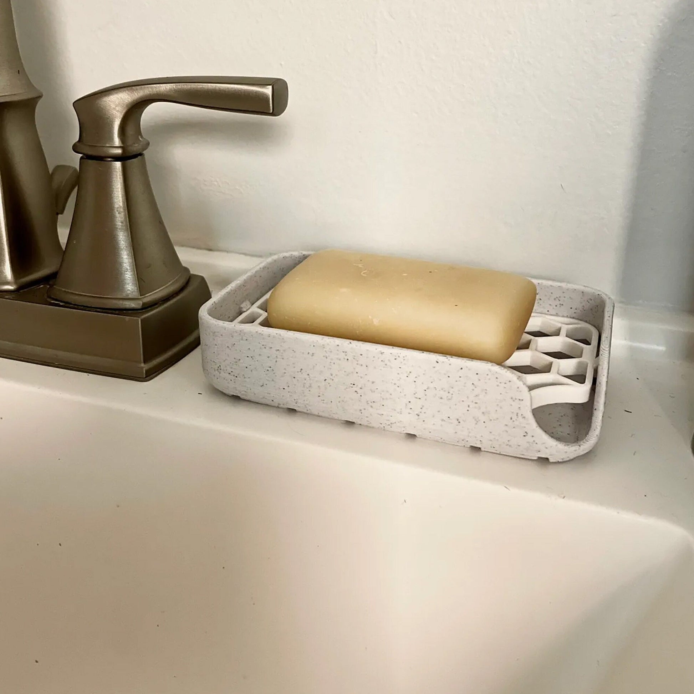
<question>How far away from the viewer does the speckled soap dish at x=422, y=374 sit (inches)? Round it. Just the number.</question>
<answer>13</answer>
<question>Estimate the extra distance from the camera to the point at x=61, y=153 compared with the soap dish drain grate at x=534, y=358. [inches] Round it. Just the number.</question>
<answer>4</answer>
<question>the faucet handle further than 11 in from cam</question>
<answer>Yes.</answer>
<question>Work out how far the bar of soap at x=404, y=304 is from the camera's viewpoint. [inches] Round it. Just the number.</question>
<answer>13</answer>
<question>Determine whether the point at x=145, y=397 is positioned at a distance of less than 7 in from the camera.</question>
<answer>No.</answer>
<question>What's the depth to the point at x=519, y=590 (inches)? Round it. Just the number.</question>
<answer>12</answer>
